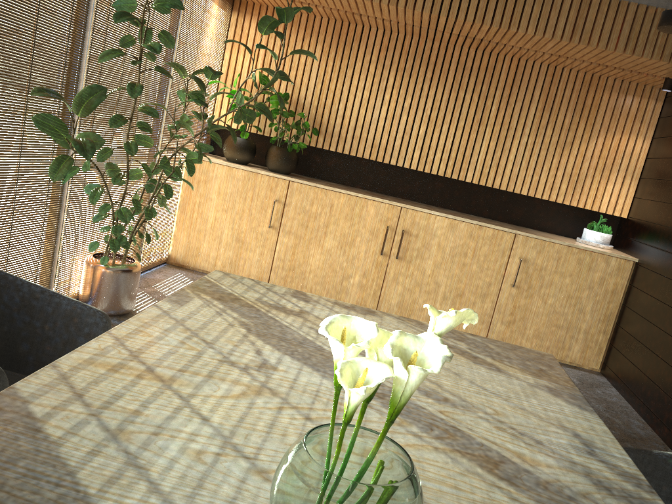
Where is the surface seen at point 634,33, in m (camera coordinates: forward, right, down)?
(5.16, 2.65, -1.94)

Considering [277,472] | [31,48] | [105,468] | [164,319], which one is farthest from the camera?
[31,48]

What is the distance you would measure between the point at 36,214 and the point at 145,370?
2.70m

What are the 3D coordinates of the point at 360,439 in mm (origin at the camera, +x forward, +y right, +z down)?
(1222, 52, 393)

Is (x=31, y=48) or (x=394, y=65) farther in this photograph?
(x=394, y=65)

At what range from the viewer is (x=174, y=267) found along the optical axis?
6523 mm

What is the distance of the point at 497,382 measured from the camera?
2.37 metres

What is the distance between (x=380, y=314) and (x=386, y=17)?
3953 millimetres

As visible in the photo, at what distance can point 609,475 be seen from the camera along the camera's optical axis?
5.83 ft

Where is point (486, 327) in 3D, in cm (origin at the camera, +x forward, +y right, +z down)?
(626, 162, 82)

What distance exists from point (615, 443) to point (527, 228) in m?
5.04

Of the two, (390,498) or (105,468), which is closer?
(390,498)

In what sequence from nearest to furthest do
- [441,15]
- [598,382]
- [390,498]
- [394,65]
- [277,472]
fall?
[390,498] < [277,472] < [441,15] < [598,382] < [394,65]

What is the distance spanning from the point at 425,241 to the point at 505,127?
1.62 metres

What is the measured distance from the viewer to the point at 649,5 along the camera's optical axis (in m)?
5.12

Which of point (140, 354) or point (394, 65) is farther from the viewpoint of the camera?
point (394, 65)

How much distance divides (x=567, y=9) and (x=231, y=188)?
3710mm

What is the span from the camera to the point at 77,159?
14.1ft

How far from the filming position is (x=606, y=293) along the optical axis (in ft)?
19.9

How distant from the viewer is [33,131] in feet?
12.2

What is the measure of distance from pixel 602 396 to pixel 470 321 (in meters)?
4.96

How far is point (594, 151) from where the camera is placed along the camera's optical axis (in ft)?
21.1

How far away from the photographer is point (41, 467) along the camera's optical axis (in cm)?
122
